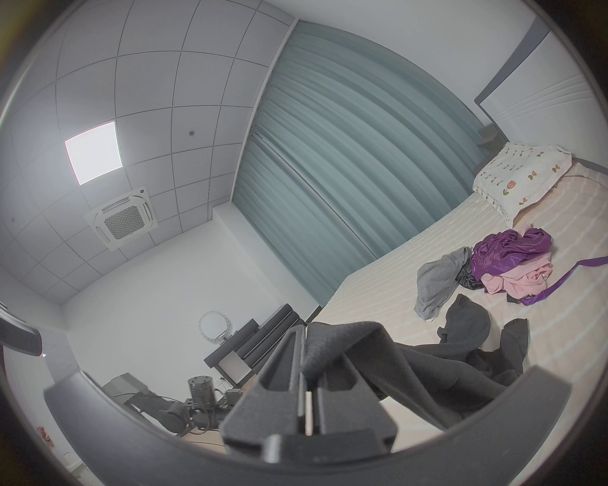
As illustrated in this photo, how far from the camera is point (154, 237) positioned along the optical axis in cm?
231.0

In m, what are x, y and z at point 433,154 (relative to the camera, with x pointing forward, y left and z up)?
(1.077, -1.119, 0.763)

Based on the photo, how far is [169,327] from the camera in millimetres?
2031

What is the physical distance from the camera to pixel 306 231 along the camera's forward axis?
7.862 ft

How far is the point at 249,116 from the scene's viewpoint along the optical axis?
195.4 cm

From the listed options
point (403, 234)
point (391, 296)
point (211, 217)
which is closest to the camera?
point (391, 296)

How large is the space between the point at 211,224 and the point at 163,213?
3.780 ft

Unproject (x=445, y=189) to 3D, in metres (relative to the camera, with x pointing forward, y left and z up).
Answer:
(1.135, -1.265, 0.480)

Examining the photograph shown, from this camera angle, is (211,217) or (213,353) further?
(211,217)

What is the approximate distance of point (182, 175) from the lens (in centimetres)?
193.3

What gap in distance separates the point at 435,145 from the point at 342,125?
0.910m

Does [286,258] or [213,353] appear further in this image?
[286,258]

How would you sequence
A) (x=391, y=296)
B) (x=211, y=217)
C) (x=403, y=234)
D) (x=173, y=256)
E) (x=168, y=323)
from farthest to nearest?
(x=211, y=217)
(x=173, y=256)
(x=168, y=323)
(x=403, y=234)
(x=391, y=296)

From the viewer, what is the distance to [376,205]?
1619 mm

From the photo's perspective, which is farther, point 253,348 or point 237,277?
point 237,277

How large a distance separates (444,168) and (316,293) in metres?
2.665

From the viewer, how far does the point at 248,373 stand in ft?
7.078

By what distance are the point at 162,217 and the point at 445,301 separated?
339.5cm

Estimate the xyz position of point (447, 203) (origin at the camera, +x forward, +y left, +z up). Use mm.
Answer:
(1169, -1315, 358)

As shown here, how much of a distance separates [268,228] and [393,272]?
2350 millimetres

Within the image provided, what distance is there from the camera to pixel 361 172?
5.109ft

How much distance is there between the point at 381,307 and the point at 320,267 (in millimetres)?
1782

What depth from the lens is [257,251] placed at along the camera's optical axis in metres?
3.054
